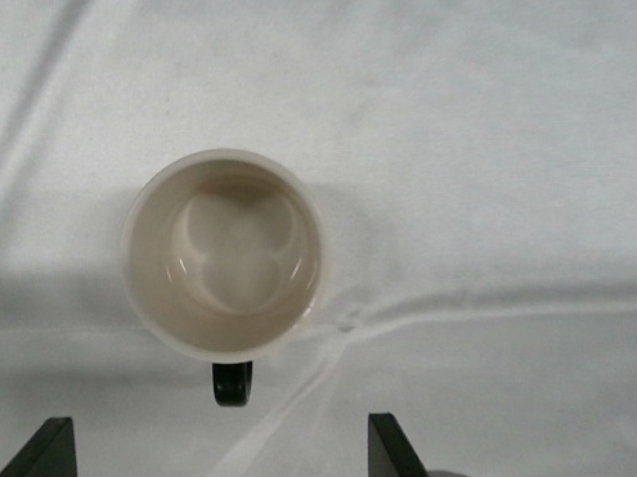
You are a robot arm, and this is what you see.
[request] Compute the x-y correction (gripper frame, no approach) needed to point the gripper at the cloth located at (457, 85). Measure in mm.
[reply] right: 129 millimeters, then up: 135 millimeters
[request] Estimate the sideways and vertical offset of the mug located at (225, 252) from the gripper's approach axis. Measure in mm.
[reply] left: 6 millimeters, then up: 37 millimeters
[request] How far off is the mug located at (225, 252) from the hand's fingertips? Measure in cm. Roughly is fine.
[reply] around 14 centimeters
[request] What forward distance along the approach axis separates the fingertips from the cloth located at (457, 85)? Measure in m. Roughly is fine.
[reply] around 0.14 meters
